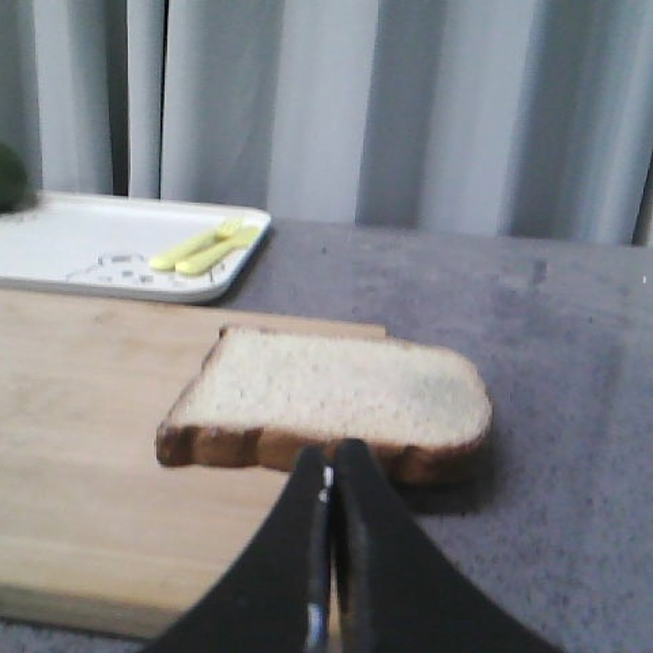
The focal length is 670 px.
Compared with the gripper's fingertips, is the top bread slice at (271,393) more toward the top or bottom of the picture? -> top
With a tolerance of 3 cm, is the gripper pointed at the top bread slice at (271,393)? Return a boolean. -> false
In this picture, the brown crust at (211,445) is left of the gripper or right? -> left
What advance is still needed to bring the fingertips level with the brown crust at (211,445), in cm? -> 14
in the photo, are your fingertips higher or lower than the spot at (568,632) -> higher
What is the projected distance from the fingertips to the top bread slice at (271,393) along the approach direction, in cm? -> 17
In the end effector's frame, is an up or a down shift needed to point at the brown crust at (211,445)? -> down
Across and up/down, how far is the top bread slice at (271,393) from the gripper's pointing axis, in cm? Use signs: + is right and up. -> [-3, -7]
